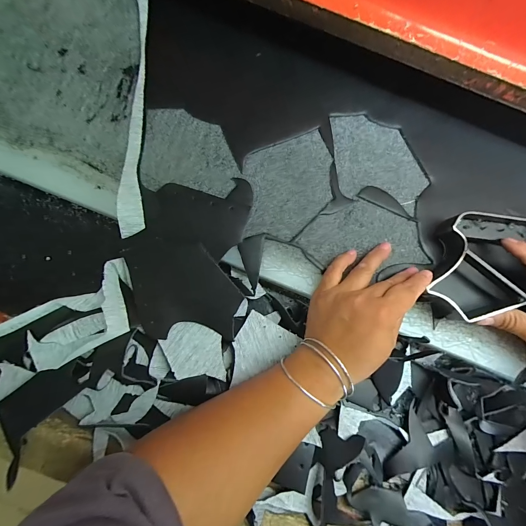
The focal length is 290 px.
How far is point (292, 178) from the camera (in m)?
0.322
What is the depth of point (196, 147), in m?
0.318
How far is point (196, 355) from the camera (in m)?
0.294
